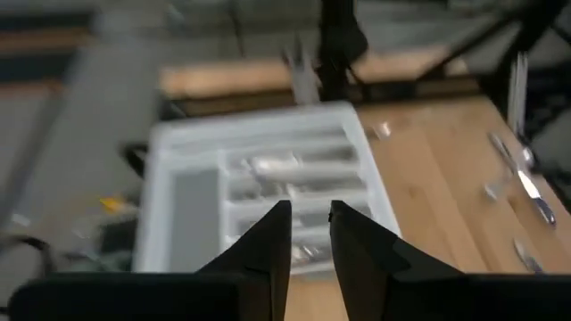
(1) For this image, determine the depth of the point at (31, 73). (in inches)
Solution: 77.0 inches
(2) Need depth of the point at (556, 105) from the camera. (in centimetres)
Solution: 67.8 centimetres
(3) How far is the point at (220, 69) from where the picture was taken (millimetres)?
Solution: 711 millimetres
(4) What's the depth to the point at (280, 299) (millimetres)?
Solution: 69 millimetres
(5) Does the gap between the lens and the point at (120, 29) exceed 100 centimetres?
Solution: Yes
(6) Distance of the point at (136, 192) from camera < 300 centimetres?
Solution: Yes
